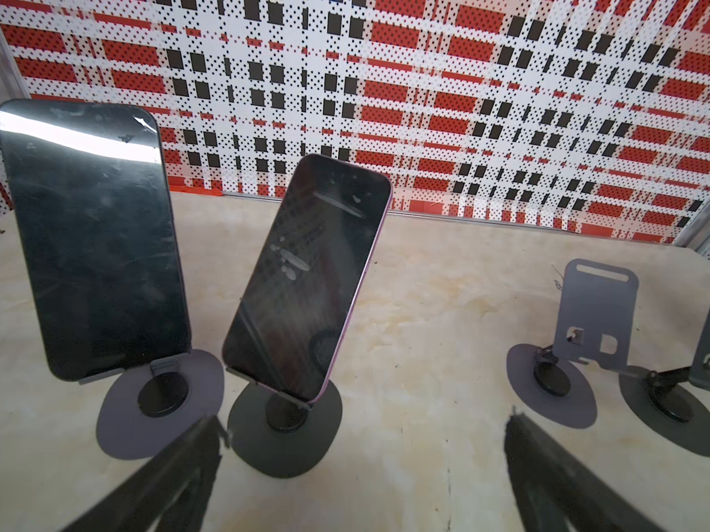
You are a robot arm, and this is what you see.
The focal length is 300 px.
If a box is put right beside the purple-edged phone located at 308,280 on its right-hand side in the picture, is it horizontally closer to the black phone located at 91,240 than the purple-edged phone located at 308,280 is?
No
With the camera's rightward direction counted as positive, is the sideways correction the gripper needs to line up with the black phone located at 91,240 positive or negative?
Negative
